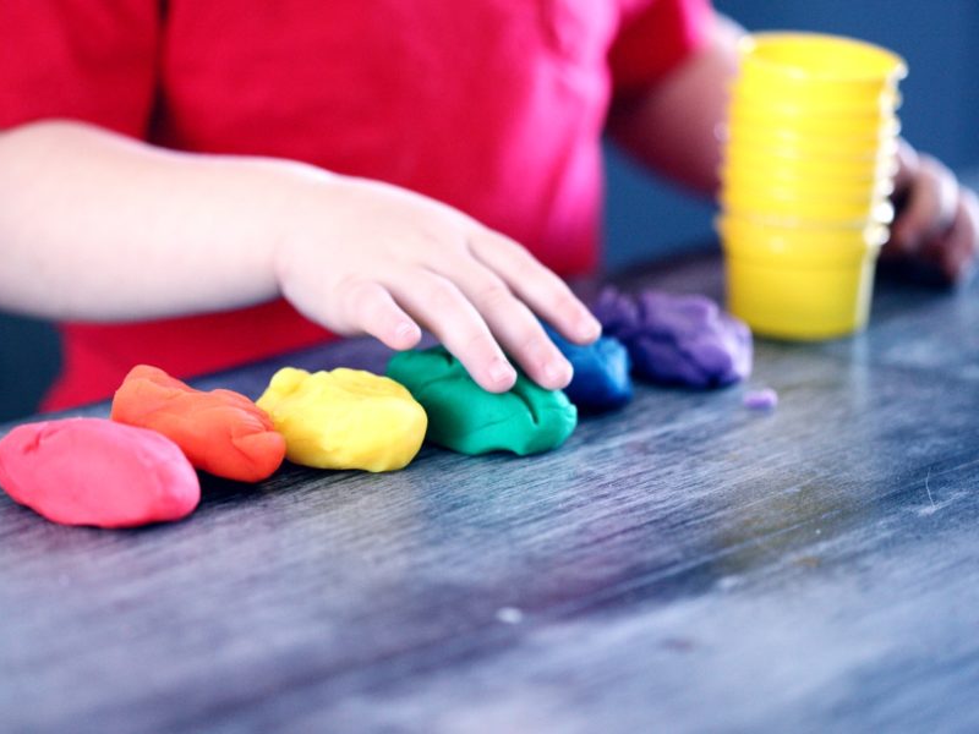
The range from the camera to the purple play dough near (x=677, y=338) is 697 millimetres.
From the viewpoint of this photo, the yellow plastic cup near (x=818, y=65) is 793 millimetres away.
From point (x=321, y=535) to the lump of clay near (x=94, y=472) it is 65 millimetres.
The picture puts the green play dough near (x=481, y=407) at a depth of 632 millimetres.
